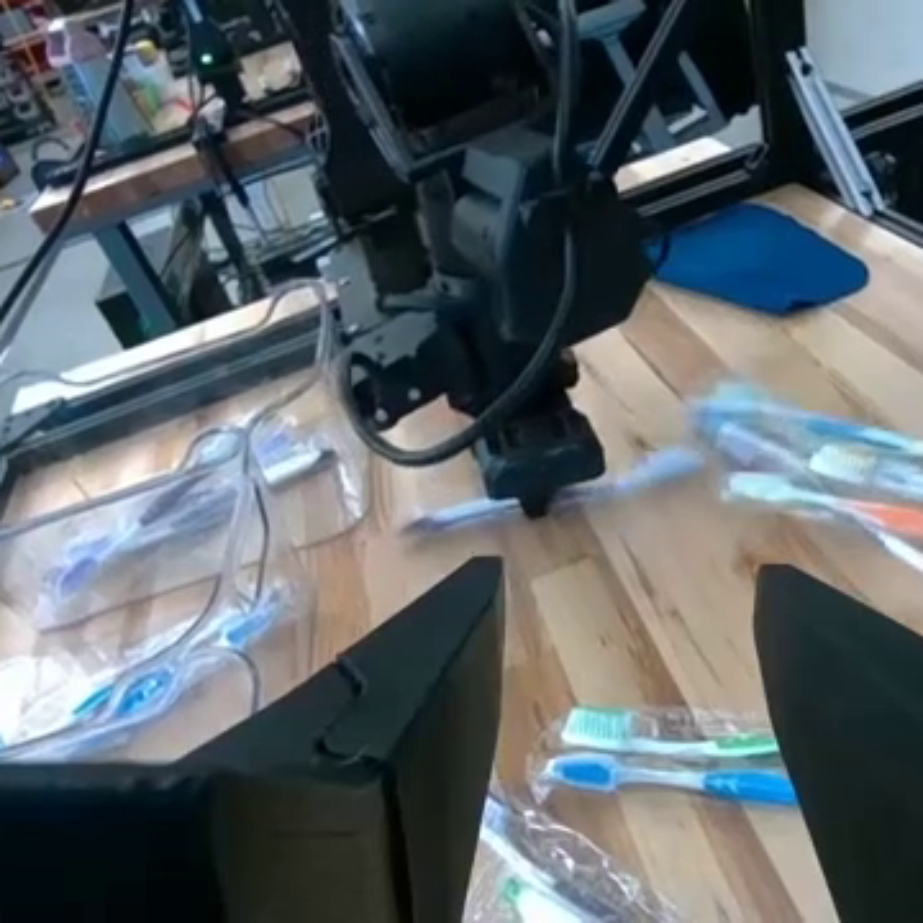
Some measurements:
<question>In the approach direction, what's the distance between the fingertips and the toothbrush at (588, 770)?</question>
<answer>18.2 cm</answer>
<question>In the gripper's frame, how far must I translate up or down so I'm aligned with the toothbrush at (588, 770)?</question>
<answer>down 17.8 cm</answer>
